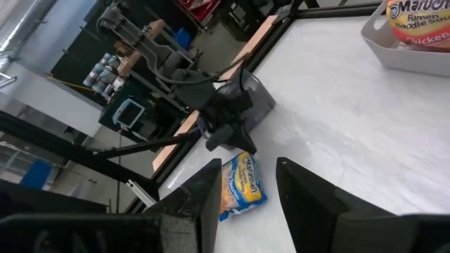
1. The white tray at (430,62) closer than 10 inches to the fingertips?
No.
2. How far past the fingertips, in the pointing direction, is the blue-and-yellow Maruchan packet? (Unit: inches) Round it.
It's 11 inches.
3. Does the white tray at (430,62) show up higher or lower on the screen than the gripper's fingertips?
The white tray at (430,62) is higher in the picture.
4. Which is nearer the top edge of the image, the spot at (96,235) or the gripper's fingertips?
The gripper's fingertips are closer to the top edge than the spot at (96,235).
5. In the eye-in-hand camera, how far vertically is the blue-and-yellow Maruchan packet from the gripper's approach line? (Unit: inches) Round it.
Target offset 8 inches down.
